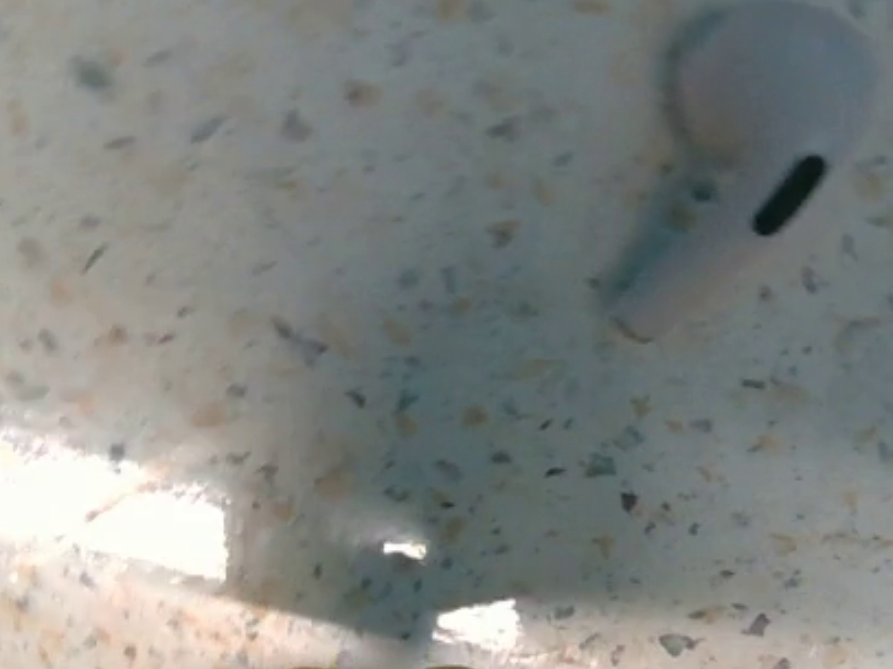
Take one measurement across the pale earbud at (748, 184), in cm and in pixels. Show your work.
Physical size ≈ 2.7 cm
Opposite edges: (723, 289), (793, 2)
Size in the image = √((793 - 723)² + (289 - 2)²) = 295 px
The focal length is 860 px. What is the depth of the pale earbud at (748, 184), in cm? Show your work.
Distance = focal length · physical size / size in the image = 860 · 2.7 / 295 = 7.9 cm
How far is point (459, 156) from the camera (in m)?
0.09
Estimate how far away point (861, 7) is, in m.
0.08
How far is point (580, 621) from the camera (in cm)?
10.5
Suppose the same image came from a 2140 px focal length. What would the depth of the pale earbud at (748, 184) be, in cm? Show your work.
Distance = focal length · physical size / size in the image = 2140 · 2.7 / 295 = 19.6 cm
